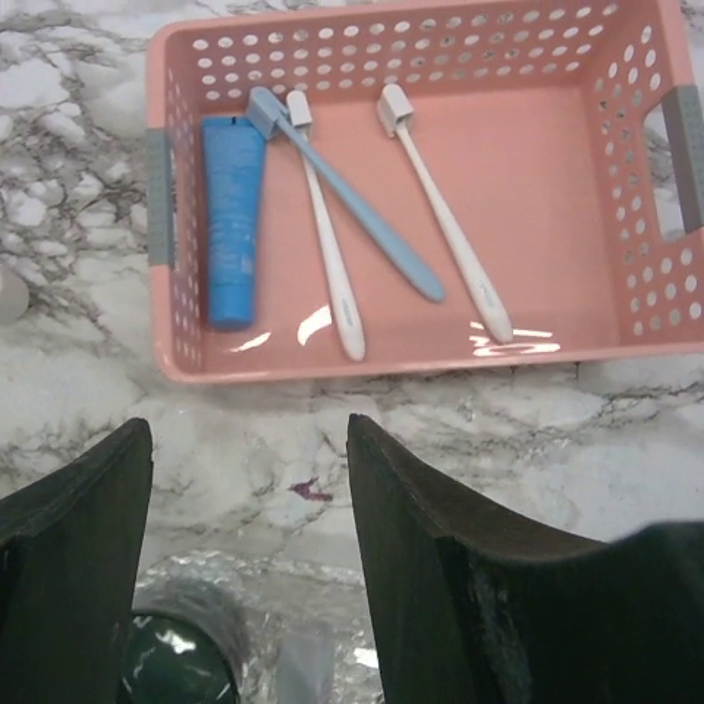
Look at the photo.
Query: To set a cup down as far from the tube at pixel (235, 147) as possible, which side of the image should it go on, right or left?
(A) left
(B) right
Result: (B) right
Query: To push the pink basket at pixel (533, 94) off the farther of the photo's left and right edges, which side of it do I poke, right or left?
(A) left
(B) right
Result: (B) right
